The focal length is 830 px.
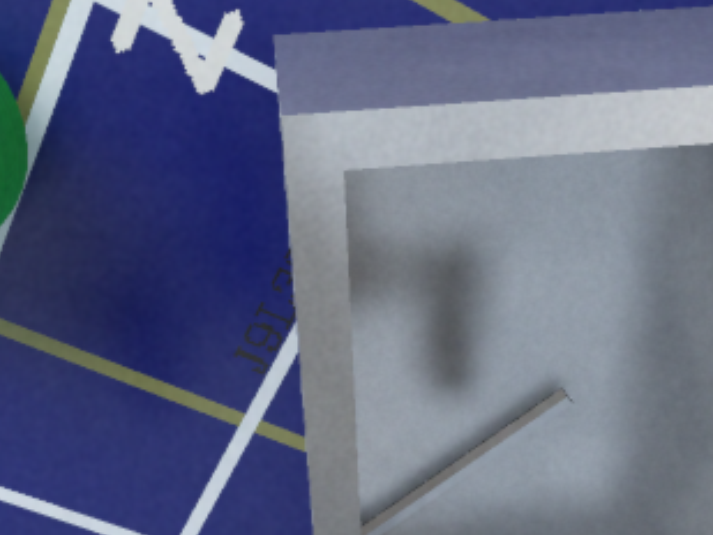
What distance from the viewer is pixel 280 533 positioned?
0.187 metres

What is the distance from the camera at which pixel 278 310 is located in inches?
6.53

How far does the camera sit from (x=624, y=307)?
0.170 meters

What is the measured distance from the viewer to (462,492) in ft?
0.603

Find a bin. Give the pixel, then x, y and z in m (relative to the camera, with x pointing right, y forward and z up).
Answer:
[702,351], at (0.073, 0.176, -0.018)

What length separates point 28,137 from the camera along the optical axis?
5.83 inches

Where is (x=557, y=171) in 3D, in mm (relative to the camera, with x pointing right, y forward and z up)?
(38, 158, 18)

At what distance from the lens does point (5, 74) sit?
144mm

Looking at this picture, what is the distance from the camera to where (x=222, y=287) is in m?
0.163

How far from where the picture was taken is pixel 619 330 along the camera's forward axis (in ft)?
0.565
